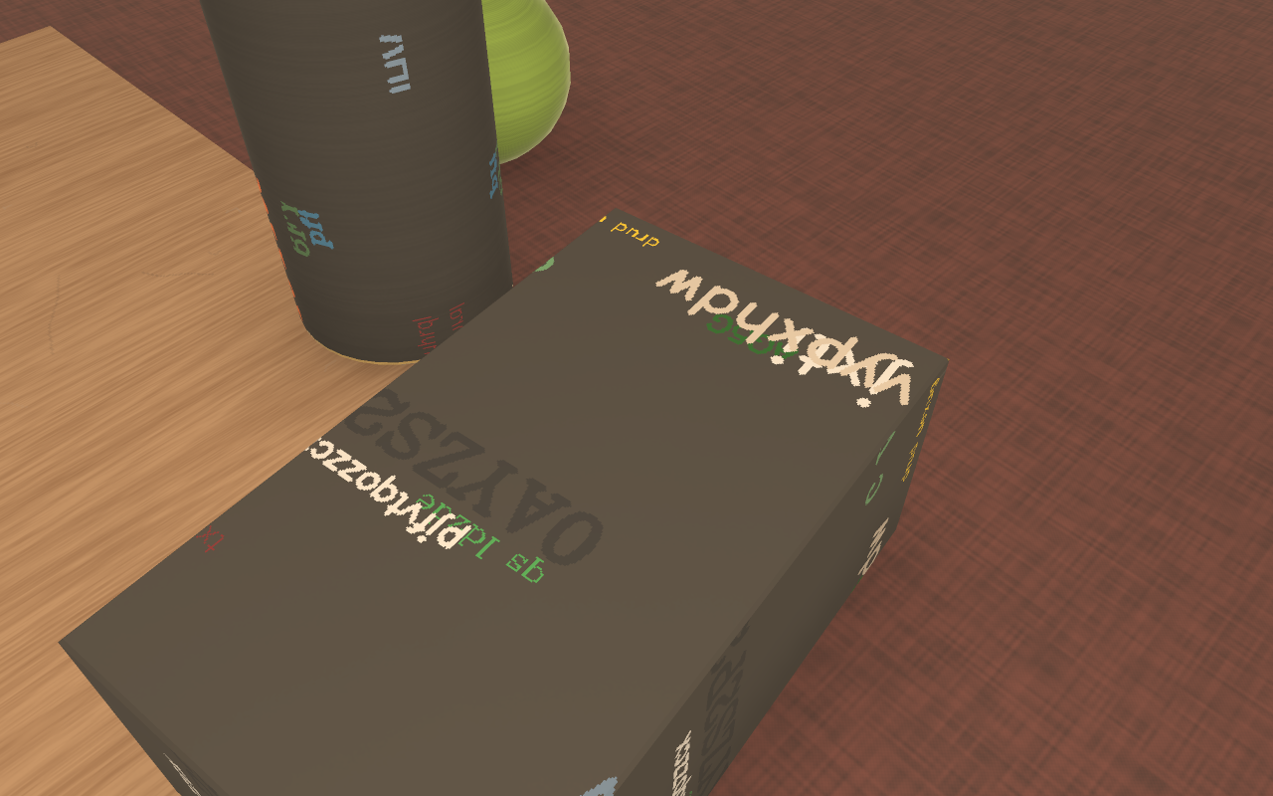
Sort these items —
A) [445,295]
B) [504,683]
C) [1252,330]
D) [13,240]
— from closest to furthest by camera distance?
[504,683]
[445,295]
[1252,330]
[13,240]

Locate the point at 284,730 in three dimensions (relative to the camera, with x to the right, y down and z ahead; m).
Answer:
(-0.054, 0.052, 0.157)

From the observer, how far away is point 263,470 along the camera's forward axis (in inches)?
10.77

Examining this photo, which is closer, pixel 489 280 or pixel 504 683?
pixel 504 683

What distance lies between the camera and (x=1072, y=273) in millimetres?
335

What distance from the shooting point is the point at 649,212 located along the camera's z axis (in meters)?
0.357

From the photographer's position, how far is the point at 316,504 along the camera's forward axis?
0.188 meters

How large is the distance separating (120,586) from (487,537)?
0.121 metres

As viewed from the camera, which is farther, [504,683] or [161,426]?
[161,426]

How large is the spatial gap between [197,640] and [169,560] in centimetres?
1.8

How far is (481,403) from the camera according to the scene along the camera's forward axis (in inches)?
8.09

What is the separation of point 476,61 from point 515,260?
0.094 meters

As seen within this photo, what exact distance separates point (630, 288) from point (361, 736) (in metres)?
0.114

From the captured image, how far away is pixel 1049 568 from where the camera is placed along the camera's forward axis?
25.5 cm

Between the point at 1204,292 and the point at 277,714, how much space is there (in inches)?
12.01

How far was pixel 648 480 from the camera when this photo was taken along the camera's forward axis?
0.629ft

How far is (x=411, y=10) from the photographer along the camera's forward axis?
0.226m

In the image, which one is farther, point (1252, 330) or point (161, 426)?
point (1252, 330)

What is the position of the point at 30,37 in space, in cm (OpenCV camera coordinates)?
(-26.2, -15.6, 44.0)

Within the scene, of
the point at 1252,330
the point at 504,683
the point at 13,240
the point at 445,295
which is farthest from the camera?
the point at 13,240

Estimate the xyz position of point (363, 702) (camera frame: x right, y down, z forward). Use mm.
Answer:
(-43, 48, 161)

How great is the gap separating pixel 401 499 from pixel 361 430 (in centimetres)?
2.0

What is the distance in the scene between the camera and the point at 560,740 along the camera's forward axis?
156mm
